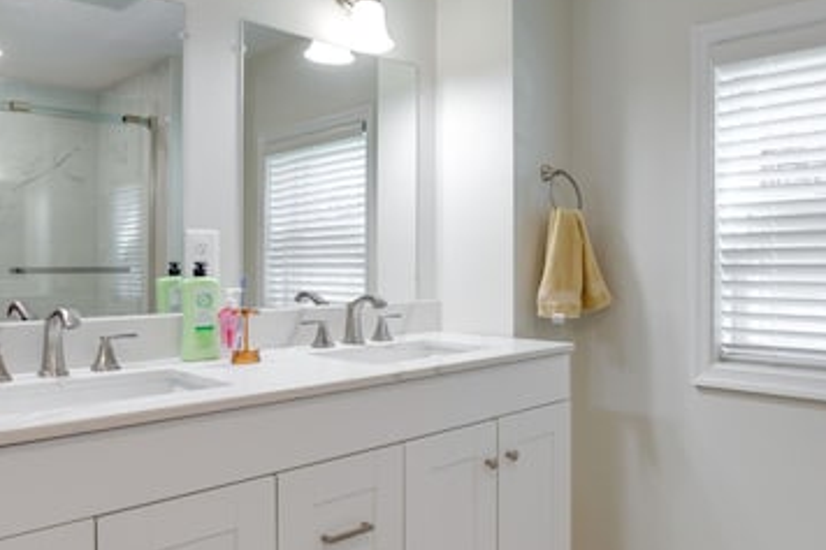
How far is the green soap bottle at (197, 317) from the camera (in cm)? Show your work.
Edges: (200, 262), (200, 361)
Actual size ≈ 26.2 cm
Size in the image = 361 - 262 = 99 px
Focal length ≈ 710 px
Depth = focal length * actual size / size in the image = 710 * 26.2 / 99 = 187.9 cm
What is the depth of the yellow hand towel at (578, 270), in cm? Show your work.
Edges: (580, 209), (564, 321)
Actual size ≈ 37.9 cm
Size in the image = sqrt((580 - 564)^2 + (321 - 209)^2) = 113 px
Depth = focal length * actual size / size in the image = 710 * 37.9 / 113 = 238.1 cm
